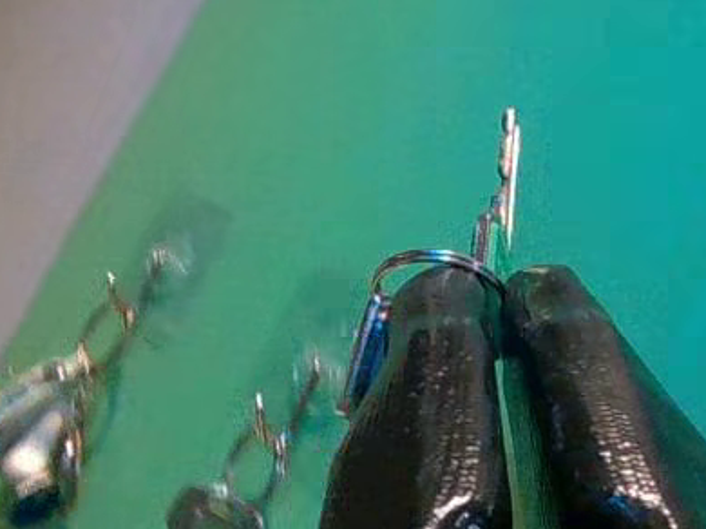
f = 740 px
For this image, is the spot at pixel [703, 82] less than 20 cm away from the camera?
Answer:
Yes
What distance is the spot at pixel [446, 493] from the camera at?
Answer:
~6.0 cm
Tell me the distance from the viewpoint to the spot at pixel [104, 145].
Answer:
~34.3 cm
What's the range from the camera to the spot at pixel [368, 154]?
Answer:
~21.7 cm
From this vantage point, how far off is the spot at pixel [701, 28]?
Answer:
~15.5 cm
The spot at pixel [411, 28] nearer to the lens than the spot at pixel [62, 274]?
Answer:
Yes
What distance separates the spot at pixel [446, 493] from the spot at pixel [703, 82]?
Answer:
~12.7 cm
